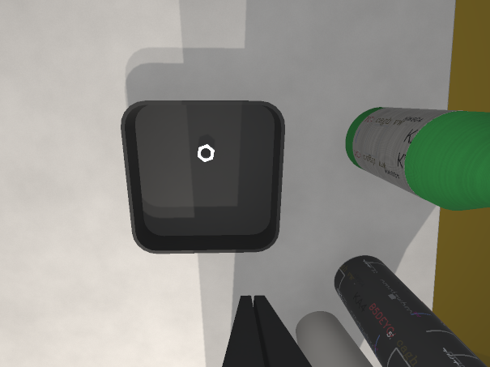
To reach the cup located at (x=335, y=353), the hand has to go right.
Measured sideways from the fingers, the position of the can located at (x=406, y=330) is 4 inches right.
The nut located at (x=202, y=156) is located 6 inches from the end effector's fingertips.
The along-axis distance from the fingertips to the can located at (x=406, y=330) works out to 3 inches.
